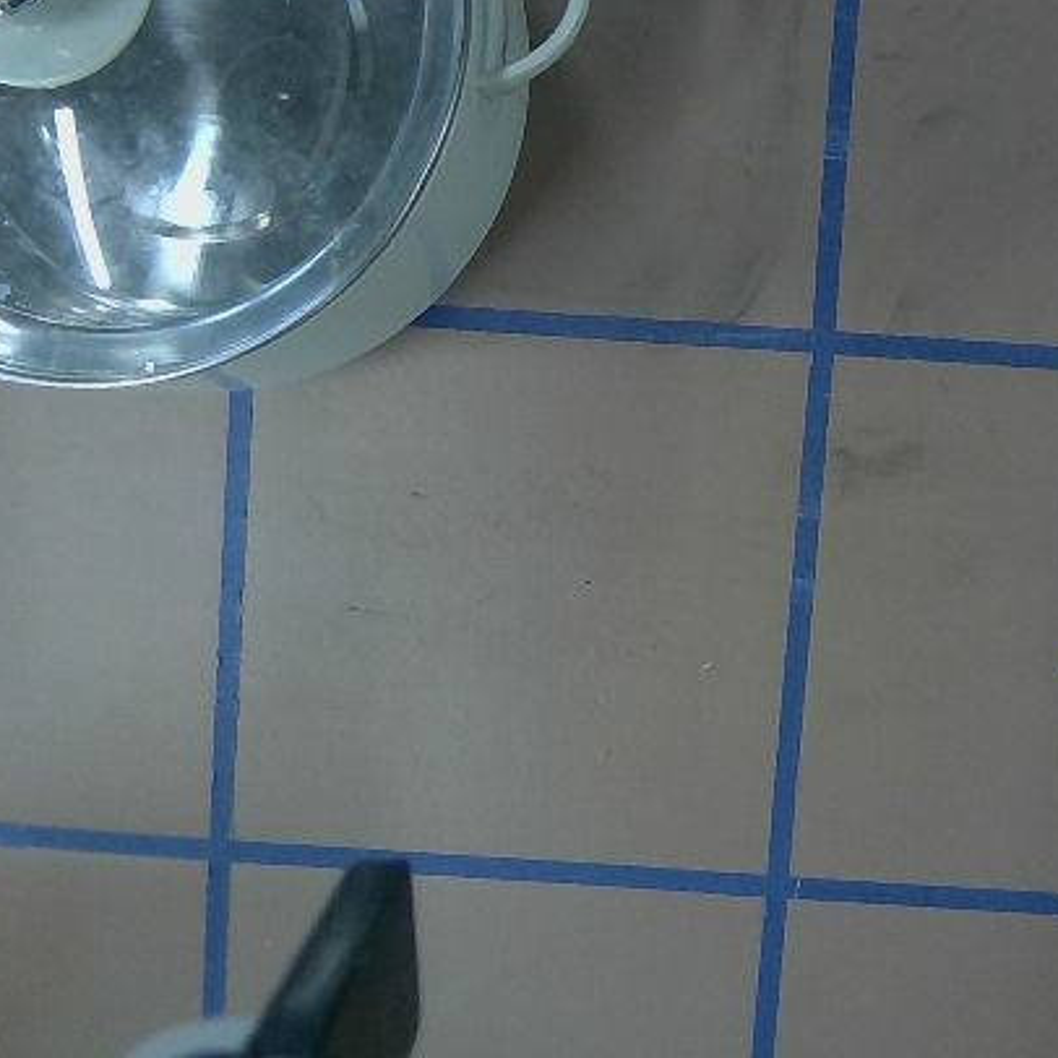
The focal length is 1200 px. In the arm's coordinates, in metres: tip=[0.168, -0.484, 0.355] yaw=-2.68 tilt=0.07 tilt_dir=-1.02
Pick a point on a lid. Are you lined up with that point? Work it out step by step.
Lid: at (241, 27)
Spot straight below the gripper: (720, 546)
Gap right in the picture ≈ -0.158 m
Gap up in the picture ≈ 0.189 m
Picture right, in the arm's axes = (cos(yaw), sin(yaw)) = (cos(-2.68), sin(-2.68)) = (-0.895, -0.445)
Picture up, in the arm's axes = (-sin(yaw), cos(yaw)) = (0.445, -0.895)
Move = gap right × picture right + gap up × picture up = -0.158 × (-0.895, -0.445) + 0.189 × (0.445, -0.895) = (0.226, -0.099) m
New position = tip + move = (0.168, -0.484) + (0.226, -0.099) = (0.394, -0.583) m
Length of the move = √(0.226² + (-0.099)²) = 0.247 m
Lined up (within 0.02 m)? 0.247 ≥ 0.02, so no
